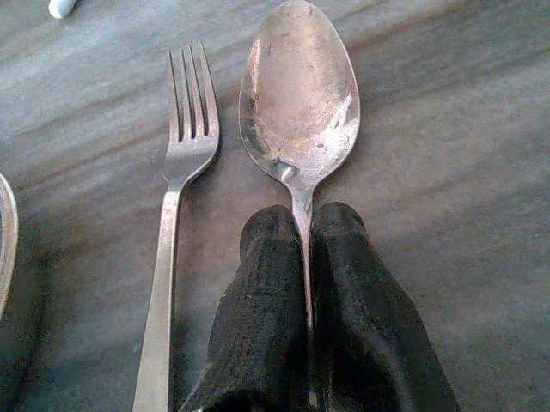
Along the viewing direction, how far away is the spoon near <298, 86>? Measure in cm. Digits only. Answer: 12.2
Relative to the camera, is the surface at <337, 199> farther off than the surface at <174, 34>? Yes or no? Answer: no
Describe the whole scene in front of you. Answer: A metal fork and a large metal spoon lie side by side on a grey, streaked surface. My two black gripper fingers are around the spoon's handle. The curved rim of a round object shows at the left edge, and the tip of something white is at the top left.
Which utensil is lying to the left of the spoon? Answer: A metal fork
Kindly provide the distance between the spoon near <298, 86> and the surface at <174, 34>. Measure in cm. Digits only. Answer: 8.7
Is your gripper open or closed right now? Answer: My gripper is nearly closed, with its two black fingers on either side of the spoon's handle.
